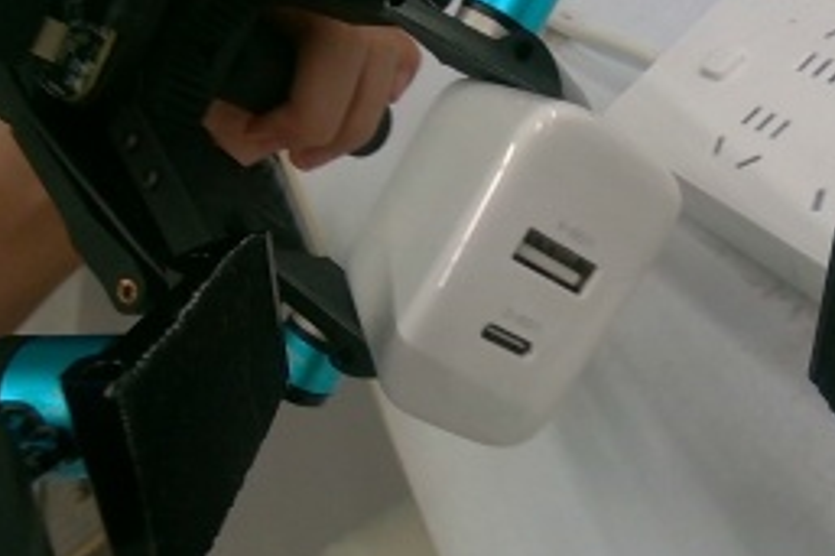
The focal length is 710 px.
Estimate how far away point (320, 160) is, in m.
0.220
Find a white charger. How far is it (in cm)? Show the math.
Pixel: (524, 212)
Endpoints: (408, 412), (583, 111)
Span in pixels = sqrt((583 - 408)^2 + (412 - 111)^2) = 348 px
Real span: about 4.9 cm
Depth = focal length * real span / span in pixels = 710 * 4.9 / 348 = 10.0 cm
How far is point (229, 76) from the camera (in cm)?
18.4
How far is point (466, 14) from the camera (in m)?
0.124
